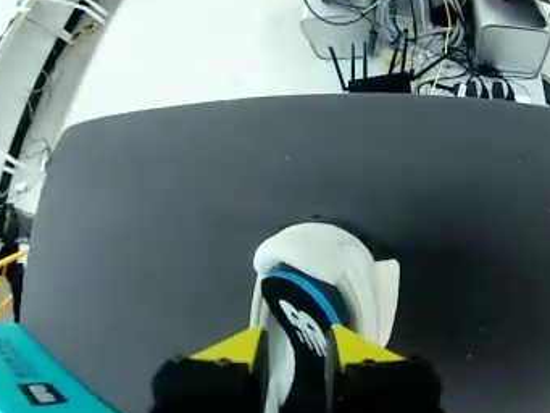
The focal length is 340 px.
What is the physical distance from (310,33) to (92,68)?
192.1 centimetres

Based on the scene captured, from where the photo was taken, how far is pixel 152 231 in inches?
15.02

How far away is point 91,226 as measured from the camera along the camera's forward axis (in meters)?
0.440

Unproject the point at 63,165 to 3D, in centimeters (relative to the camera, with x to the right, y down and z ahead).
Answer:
(-38.2, -7.4, 52.5)

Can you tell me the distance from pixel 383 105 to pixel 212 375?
0.924 ft

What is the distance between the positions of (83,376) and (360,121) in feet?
1.591

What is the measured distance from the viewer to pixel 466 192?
249mm

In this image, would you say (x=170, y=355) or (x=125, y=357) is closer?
(x=170, y=355)

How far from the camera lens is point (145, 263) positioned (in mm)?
374

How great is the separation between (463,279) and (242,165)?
238 millimetres

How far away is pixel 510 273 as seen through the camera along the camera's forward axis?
0.717 feet

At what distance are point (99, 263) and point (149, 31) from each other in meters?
2.004

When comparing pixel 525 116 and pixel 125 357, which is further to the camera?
pixel 125 357

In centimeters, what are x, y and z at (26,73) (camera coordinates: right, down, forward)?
(-227.4, -119.6, 229.9)

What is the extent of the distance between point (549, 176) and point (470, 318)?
0.140 meters

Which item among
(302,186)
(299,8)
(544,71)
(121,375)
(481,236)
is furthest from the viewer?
(299,8)

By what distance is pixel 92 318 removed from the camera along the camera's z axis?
396 mm

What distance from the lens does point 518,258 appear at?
0.716ft

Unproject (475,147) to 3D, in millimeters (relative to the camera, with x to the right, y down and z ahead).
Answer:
(172, -51, 254)

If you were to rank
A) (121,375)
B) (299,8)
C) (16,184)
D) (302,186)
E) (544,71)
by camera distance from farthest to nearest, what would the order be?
(16,184), (299,8), (544,71), (121,375), (302,186)

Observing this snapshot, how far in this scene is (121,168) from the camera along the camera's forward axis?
17.28 inches

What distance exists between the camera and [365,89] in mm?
1006

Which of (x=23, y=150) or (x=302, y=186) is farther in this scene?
(x=23, y=150)
